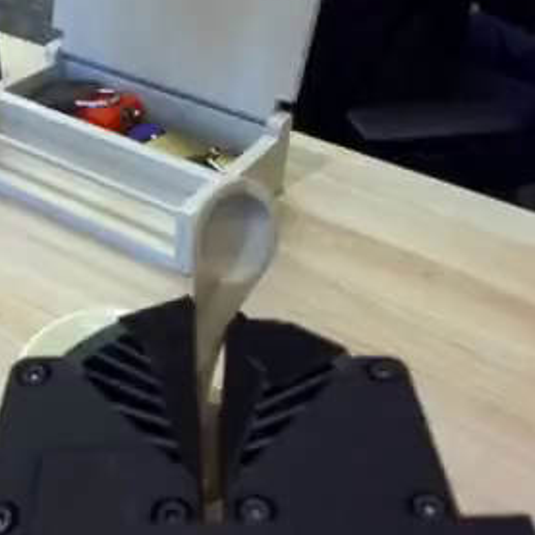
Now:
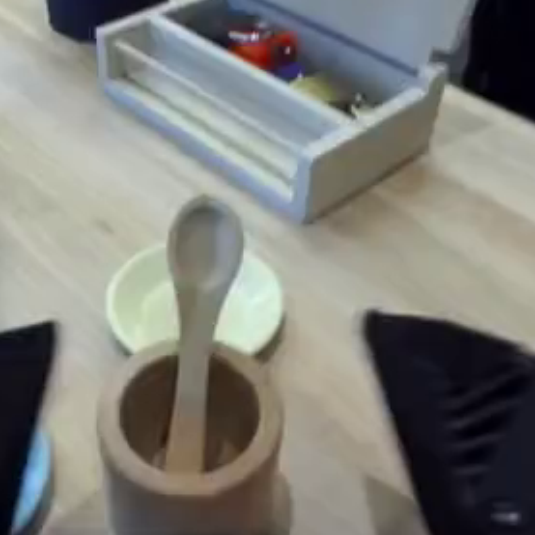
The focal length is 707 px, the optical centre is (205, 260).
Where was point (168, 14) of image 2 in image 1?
[10, 88]
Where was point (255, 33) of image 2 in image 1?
[102, 100]
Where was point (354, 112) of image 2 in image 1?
[214, 165]
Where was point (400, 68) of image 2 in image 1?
[249, 120]
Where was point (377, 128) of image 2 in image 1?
[241, 177]
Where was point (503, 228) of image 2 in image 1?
[364, 253]
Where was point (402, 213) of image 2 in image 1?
[277, 252]
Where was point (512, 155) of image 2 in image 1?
[355, 185]
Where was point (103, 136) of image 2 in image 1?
out of view
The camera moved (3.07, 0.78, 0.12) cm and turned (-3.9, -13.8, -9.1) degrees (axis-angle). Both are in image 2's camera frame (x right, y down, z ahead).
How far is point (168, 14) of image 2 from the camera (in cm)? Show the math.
Match in image 1: (10, 88)
Lens distortion: small
Without the rotation = (10, 88) rotated by (3.9, 13.8, 9.1) degrees = (215, 27)
Shift in x = 215 - 168 = 47 px
Pixels from centre = 215 - 205 = 10 px
Depth = (focal length * move right - pixels from centre * move ahead) / shift = (707 * 3.07 - 10 * 0.12) / 47 = (2170.49 - 1.2) / 47 = 2169.29 / 47 = 46.2 cm
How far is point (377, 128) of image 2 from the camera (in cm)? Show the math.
Match in image 1: (241, 177)
Lens distortion: small
Without the rotation = (241, 177) rotated by (3.9, 13.8, 9.1) degrees = (436, 144)
Shift in x = 436 - 377 = 59 px
Pixels from centre = 436 - 205 = 231 px
Depth = (focal length * move right - pixels from centre * move ahead) / shift = (707 * 3.07 - 231 * 0.12) / 59 = (2170.49 - 27.72) / 59 = 2142.77 / 59 = 36.3 cm
